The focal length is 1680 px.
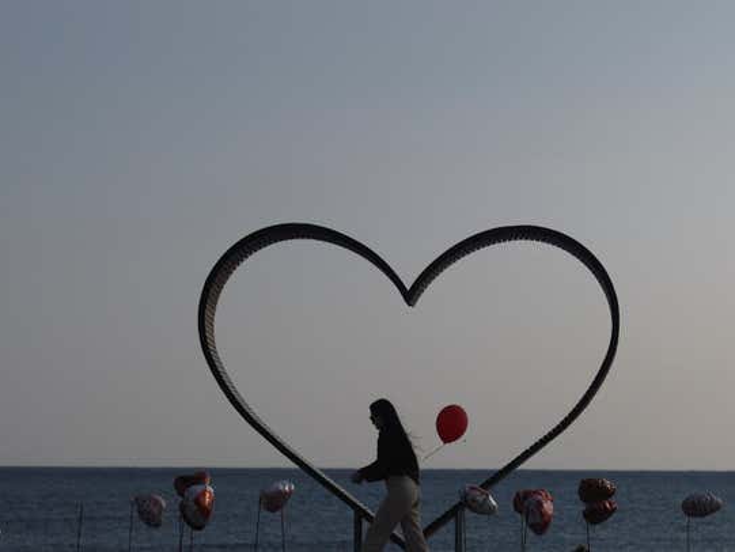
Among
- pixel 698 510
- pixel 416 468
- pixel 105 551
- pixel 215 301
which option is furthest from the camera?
pixel 105 551

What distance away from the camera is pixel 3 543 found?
2852 inches

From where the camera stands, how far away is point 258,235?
1924 centimetres

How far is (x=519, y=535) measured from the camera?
3106 inches

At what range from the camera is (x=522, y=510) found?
98.7ft

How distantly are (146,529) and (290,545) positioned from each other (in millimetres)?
8057

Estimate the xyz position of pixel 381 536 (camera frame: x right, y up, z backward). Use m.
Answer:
(0.13, -2.55, -16.47)

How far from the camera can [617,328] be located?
65.3 feet

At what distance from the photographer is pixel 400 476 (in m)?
16.3

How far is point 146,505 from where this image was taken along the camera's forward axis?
1284 inches

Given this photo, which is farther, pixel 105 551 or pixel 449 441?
pixel 105 551

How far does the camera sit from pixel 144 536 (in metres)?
75.4

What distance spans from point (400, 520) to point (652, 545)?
2459 inches

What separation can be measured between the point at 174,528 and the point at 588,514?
5199 centimetres

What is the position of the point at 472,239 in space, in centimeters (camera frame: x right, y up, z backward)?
(121, 42, -1945)

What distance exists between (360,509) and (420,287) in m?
2.73

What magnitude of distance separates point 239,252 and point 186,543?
54505 mm

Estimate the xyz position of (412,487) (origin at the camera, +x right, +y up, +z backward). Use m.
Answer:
(0.44, -2.05, -16.31)

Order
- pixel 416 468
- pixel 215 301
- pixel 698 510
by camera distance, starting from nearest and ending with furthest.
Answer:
pixel 416 468
pixel 215 301
pixel 698 510

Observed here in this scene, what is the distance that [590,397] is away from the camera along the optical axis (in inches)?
782

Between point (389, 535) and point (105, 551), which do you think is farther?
point (105, 551)

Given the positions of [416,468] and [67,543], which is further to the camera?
[67,543]

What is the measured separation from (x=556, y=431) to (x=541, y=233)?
7.86ft
